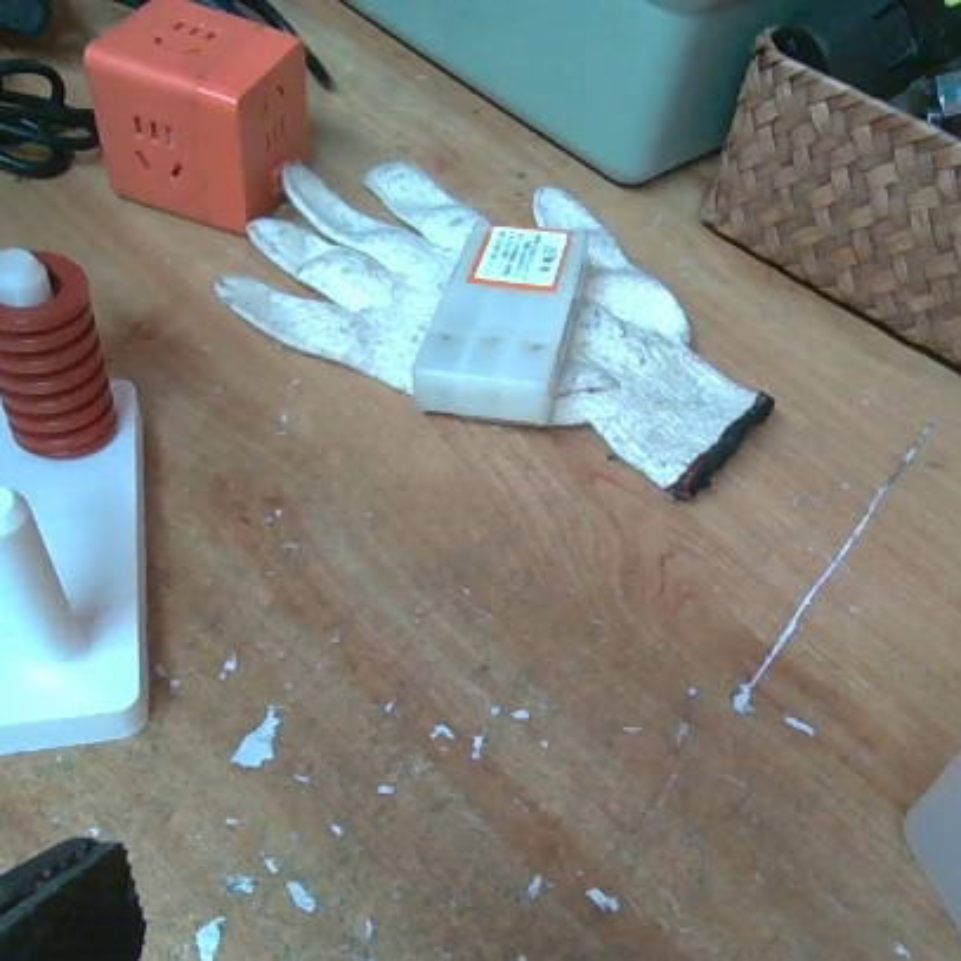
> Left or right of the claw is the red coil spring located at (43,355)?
left
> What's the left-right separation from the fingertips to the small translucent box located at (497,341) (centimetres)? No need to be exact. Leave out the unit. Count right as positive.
-3
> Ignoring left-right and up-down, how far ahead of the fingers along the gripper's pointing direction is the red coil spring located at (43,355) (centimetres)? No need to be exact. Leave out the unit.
17
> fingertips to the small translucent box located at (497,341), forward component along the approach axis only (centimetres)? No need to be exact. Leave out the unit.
25
